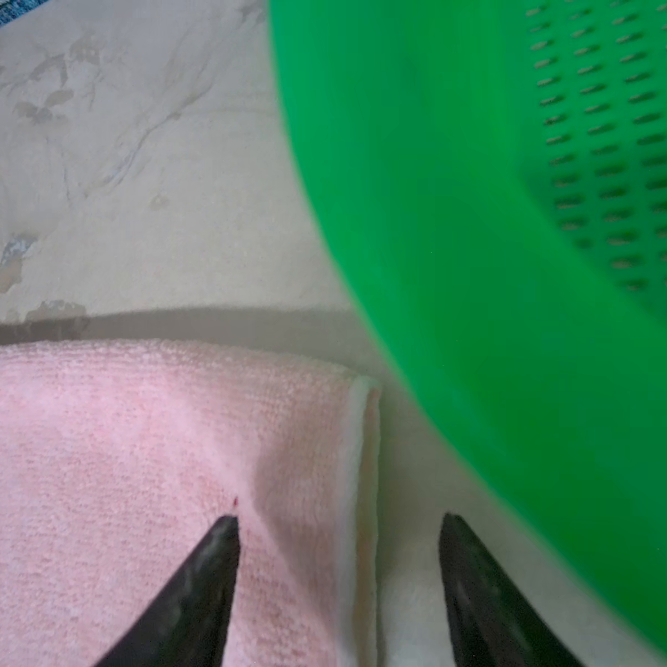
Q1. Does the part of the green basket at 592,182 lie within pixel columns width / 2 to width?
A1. yes

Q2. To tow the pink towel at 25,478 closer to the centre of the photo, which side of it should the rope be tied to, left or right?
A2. right

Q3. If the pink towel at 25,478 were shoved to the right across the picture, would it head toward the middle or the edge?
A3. the middle

